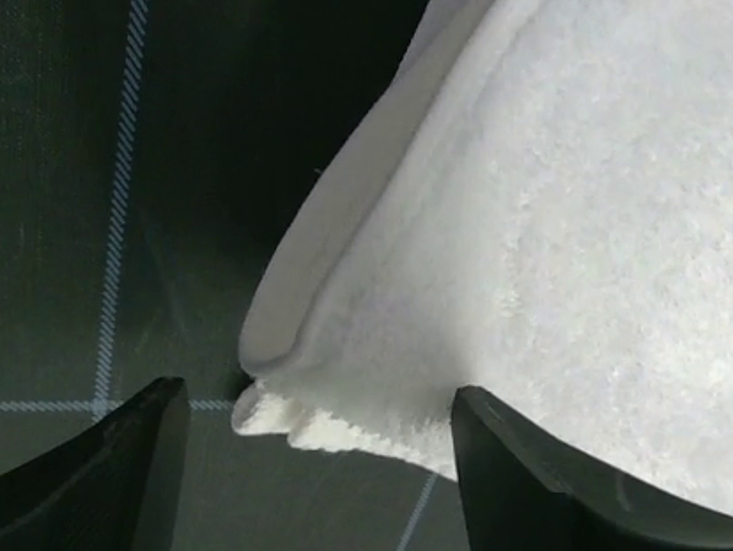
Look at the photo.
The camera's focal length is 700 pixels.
From the viewpoint of this photo, the spot at (232, 337) is 16.8 centimeters away.
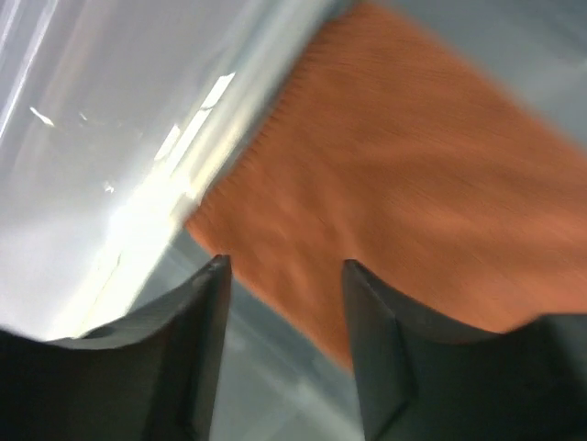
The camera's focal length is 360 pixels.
From the viewpoint of this photo, the spot at (459, 96) is 13.7 centimeters away.
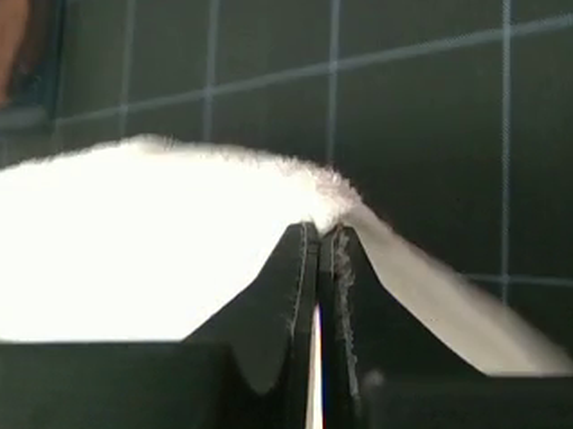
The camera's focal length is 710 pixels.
From the viewpoint of this photo, the spot at (400, 341) is 8.8 centimeters away.
